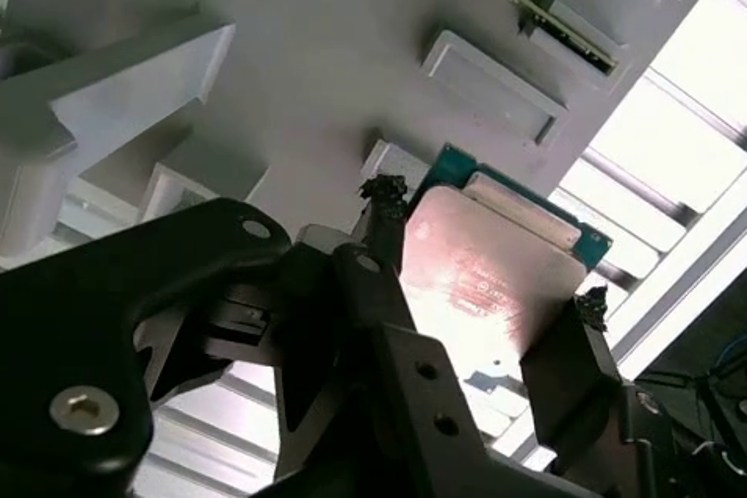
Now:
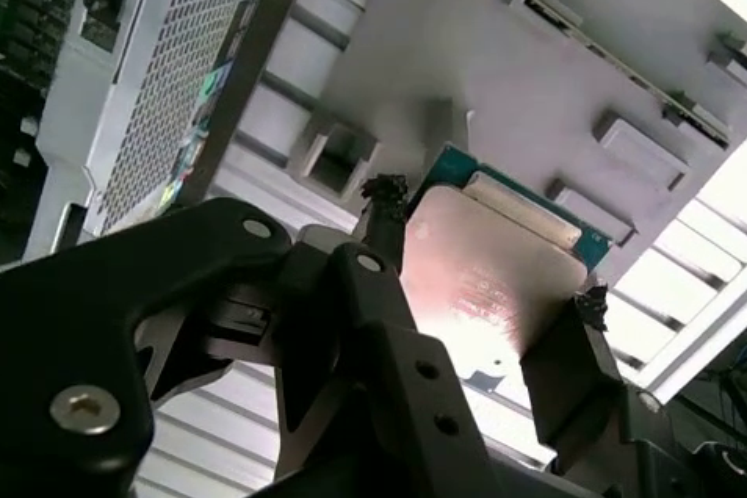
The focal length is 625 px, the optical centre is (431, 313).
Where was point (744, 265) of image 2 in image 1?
[665, 255]
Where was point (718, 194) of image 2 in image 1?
[619, 153]
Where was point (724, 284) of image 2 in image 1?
[639, 282]
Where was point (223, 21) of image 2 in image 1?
out of view
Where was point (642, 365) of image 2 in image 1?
hidden
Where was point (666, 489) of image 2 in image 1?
on the gripper
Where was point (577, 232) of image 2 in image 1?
moved
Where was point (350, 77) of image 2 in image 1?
out of view
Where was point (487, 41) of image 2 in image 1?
out of view
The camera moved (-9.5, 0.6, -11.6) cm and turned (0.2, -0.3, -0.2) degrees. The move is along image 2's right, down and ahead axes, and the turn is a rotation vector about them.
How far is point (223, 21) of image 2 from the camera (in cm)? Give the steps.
Same point in image 1: out of view, so can't triangulate
Depth ≈ 27.1 cm
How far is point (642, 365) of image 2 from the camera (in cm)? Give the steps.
Same point in image 1: hidden, so can't triangulate
Depth ≈ 45.2 cm
